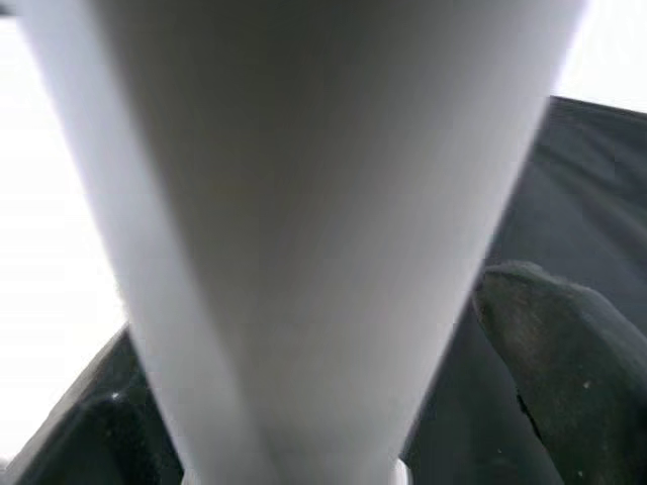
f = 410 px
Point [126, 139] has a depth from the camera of 4 centimetres.
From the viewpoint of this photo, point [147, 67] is 4 centimetres away.
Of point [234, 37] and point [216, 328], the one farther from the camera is point [216, 328].
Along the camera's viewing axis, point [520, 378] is 8 centimetres out.
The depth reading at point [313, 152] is 5 centimetres.
